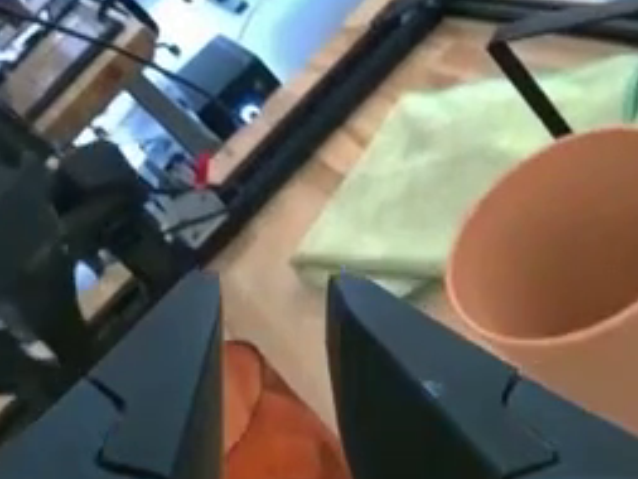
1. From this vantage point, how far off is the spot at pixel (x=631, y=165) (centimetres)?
28.5 centimetres.
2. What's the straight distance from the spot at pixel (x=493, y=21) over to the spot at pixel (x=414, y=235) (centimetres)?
26.6 centimetres.
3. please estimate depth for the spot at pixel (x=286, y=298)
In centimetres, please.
66.9 centimetres.
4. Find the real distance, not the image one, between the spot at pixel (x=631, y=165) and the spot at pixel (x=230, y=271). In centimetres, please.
51.3 centimetres.
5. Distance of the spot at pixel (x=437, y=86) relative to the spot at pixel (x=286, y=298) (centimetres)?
22.9 centimetres.
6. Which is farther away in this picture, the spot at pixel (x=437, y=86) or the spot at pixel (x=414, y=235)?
The spot at pixel (x=437, y=86).
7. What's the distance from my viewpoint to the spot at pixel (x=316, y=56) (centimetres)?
93.8 centimetres.
